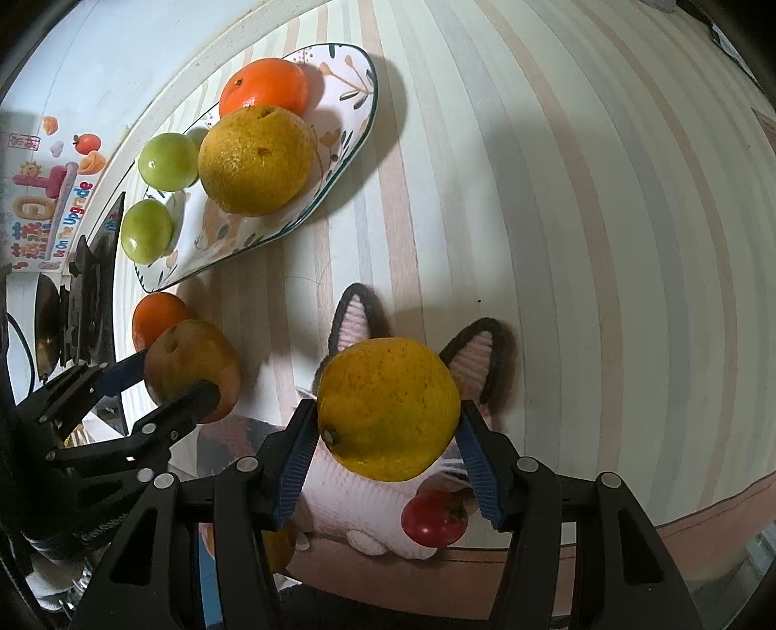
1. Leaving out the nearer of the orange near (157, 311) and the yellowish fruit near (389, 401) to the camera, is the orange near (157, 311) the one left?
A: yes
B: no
A
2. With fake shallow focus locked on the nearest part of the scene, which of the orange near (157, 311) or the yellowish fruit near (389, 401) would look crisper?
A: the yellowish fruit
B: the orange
A
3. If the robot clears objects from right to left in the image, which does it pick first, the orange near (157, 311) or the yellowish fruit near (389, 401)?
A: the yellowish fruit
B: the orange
A
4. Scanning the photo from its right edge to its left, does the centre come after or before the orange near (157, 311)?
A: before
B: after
A
